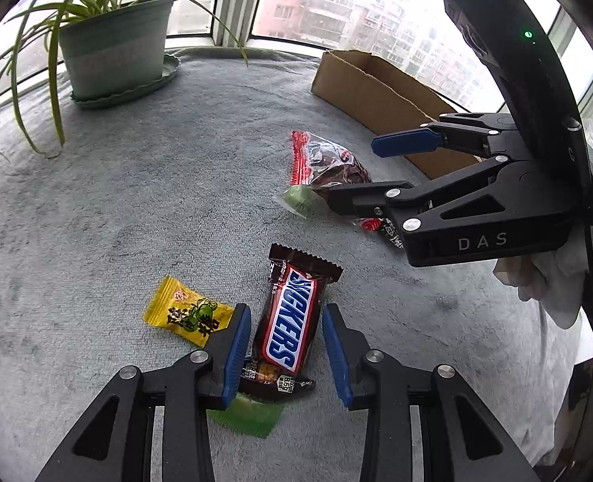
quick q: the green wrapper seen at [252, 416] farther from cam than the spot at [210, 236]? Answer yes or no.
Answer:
no
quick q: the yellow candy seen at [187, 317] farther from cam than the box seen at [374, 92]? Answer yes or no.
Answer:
no
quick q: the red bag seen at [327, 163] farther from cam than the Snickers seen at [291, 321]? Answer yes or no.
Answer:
yes
